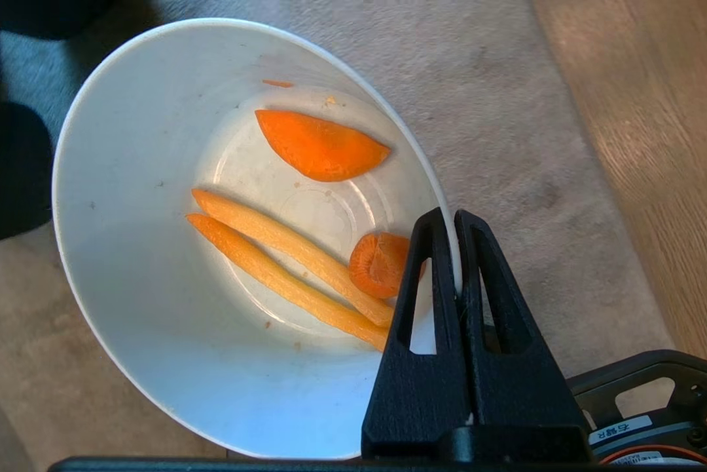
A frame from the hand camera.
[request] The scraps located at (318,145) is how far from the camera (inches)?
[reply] 5.3
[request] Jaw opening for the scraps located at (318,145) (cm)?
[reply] 2.0
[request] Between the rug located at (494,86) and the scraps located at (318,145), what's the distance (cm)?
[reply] 62.9
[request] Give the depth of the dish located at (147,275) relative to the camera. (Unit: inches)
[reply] 5.6
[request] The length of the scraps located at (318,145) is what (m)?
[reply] 0.039
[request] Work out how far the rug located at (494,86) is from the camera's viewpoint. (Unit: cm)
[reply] 70.0
